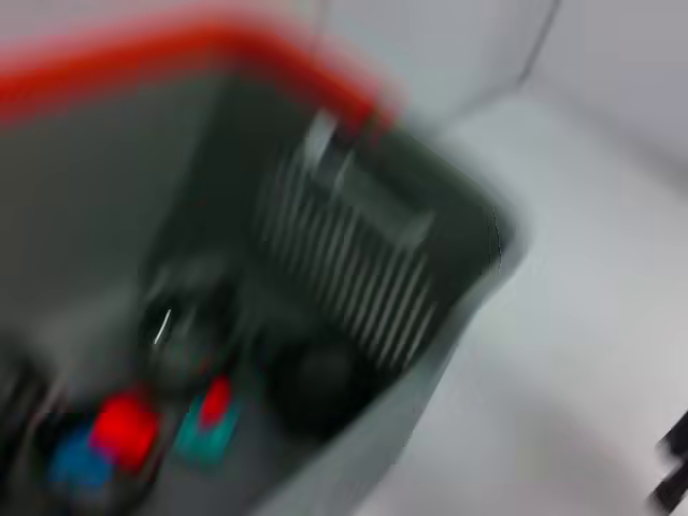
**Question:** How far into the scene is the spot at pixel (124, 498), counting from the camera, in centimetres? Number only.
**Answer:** 37.7

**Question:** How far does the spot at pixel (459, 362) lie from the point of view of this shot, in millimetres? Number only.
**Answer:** 503

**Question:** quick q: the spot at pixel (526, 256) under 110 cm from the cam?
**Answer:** yes

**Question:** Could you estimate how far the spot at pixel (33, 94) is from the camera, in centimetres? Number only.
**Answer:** 36.7

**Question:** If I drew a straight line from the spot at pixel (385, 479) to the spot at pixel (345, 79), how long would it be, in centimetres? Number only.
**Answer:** 25.9

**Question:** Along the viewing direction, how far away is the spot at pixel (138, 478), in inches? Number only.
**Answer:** 15.2

